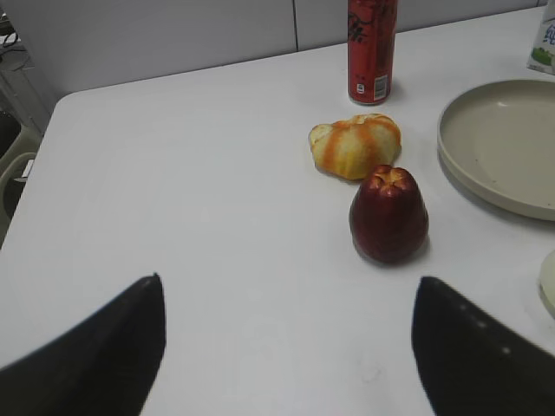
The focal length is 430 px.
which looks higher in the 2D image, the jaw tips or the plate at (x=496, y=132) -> The plate at (x=496, y=132).
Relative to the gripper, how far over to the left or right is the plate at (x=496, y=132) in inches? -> 9.4 inches right.
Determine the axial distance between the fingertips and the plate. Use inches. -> 14.7 inches.
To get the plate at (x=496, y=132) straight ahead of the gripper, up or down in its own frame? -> Down.
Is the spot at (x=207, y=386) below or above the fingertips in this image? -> Below.
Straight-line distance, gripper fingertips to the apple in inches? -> 9.5 inches.
